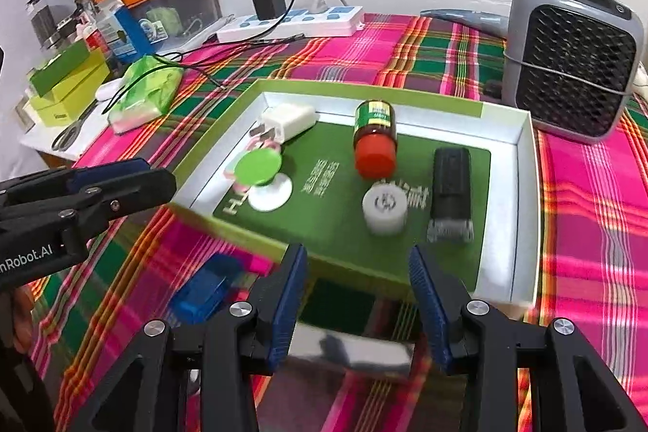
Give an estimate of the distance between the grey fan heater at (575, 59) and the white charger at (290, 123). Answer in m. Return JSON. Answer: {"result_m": 0.226}
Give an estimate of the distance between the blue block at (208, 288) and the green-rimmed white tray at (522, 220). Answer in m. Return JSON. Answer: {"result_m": 0.189}
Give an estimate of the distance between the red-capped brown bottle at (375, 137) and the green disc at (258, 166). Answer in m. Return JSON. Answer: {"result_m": 0.079}
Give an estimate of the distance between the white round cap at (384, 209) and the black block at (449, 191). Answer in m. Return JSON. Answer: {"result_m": 0.040}
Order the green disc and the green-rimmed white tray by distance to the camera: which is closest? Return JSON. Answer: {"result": "green-rimmed white tray"}
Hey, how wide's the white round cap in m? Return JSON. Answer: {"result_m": 0.026}
